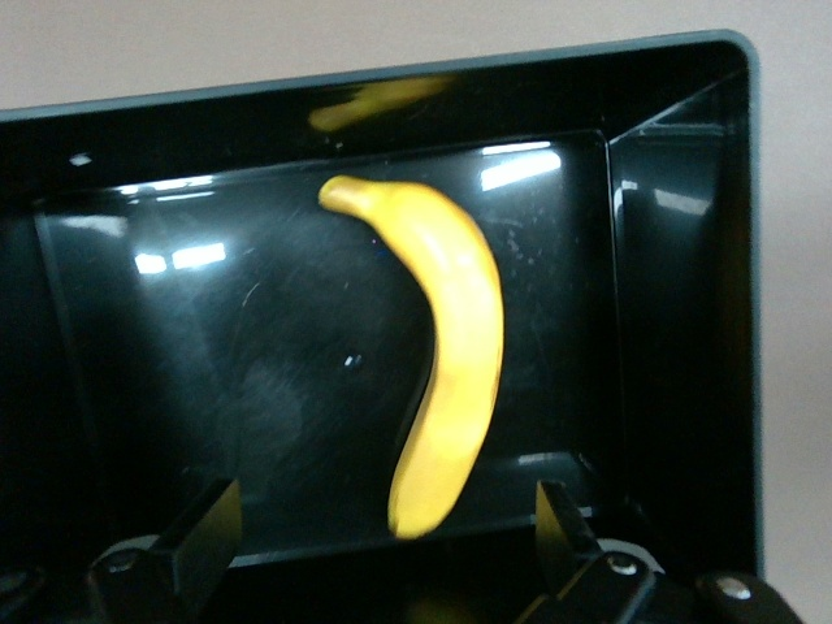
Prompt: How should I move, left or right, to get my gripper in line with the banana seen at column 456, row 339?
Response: Right

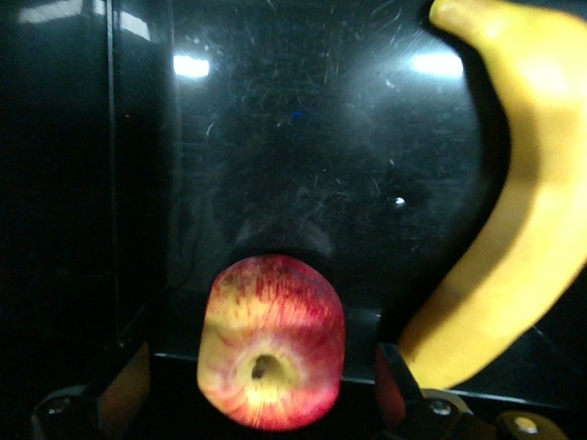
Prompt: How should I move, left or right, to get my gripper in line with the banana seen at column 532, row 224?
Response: Right

